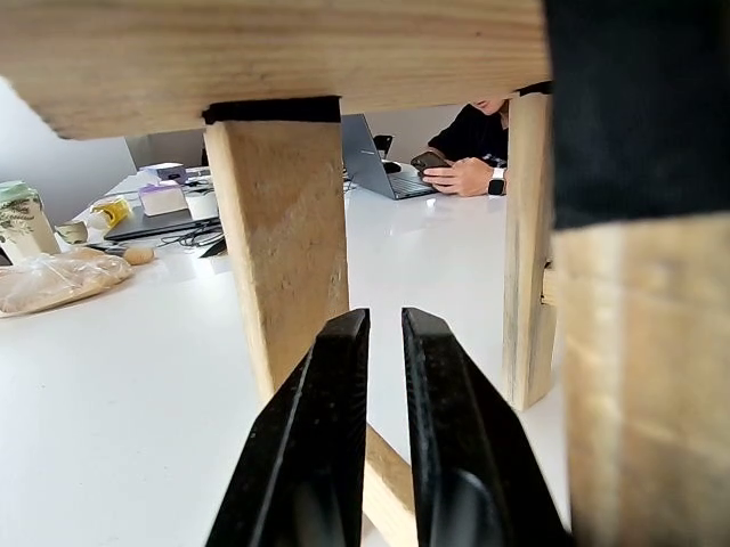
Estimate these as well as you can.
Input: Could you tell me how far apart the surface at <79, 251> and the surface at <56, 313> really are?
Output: 13.5 cm
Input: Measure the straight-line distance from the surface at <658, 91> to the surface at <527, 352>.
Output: 22.1 cm
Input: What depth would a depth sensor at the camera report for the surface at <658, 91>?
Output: 3.9 cm
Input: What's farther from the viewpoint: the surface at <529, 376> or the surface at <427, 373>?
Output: the surface at <529, 376>
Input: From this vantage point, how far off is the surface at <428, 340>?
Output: 7.6 cm
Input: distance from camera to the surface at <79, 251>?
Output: 54.9 cm
